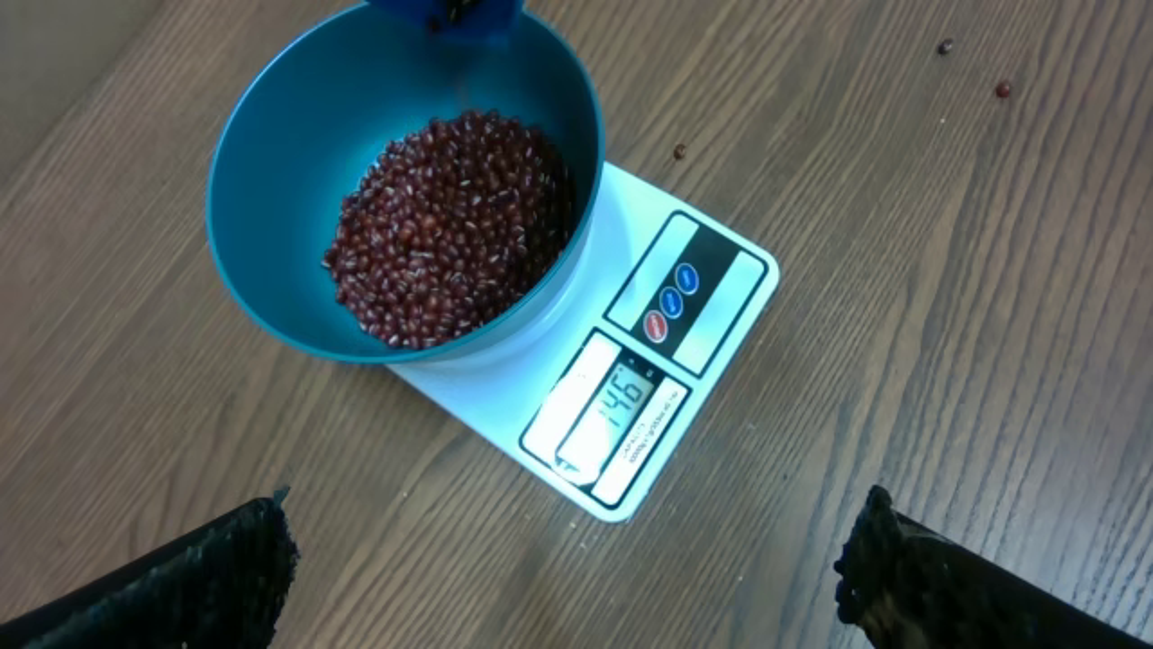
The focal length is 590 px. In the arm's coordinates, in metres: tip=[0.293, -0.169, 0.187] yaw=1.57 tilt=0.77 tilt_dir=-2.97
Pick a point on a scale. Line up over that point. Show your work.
Scale: at (712, 291)
Going straight down, the gripper lands at: (642, 519)
Gap right in the image ~ 0.038 m
Gap up in the image ~ 0.106 m
Image right, in the arm's axes = (cos(yaw), sin(yaw)) = (cos(1.57), sin(1.57)) = (0.001, 1.000)
Image up, in the arm's axes = (-sin(yaw), cos(yaw)) = (-1.000, 0.001)
Move = gap right * image right + gap up * image up = 0.038 * (0.001, 1.000) + 0.106 * (-1.000, 0.001) = (-0.106, 0.038) m
Goal = tip + move = (0.293, -0.169) + (-0.106, 0.038) = (0.187, -0.131) m
Length of the move = sqrt((-0.106)**2 + 0.038**2) = 0.113 m
Lined up before moving (within 0.02 m)? 0.113 >= 0.02, so no
